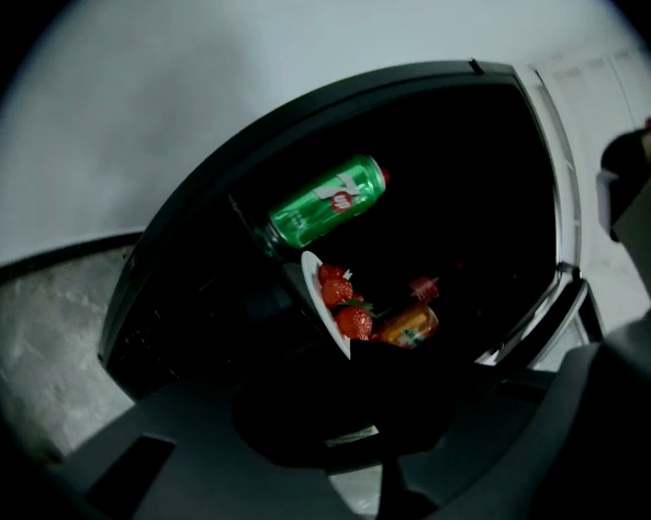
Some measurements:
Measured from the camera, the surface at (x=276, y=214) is 15 cm away.
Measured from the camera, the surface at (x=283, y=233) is 15 cm away.
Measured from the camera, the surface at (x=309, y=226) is 15 cm away.
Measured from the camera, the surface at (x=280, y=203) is 15 cm away.
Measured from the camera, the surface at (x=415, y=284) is 28 cm away.
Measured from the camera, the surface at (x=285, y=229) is 15 cm away.
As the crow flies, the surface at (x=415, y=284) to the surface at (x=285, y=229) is 25 cm.
